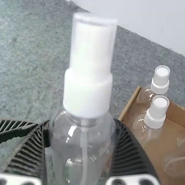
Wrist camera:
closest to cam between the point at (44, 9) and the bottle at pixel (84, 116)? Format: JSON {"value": "bottle at pixel (84, 116)"}
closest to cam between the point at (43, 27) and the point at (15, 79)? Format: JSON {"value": "point at (15, 79)"}
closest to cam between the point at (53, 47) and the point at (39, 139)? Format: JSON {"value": "point at (39, 139)"}
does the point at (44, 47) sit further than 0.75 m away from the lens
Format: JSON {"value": false}
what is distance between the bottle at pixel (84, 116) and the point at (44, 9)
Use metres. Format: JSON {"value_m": 0.608}
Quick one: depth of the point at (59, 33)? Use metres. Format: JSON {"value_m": 0.537}
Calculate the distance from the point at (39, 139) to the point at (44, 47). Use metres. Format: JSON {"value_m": 0.437}
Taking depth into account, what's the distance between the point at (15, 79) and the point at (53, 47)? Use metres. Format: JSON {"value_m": 0.144}
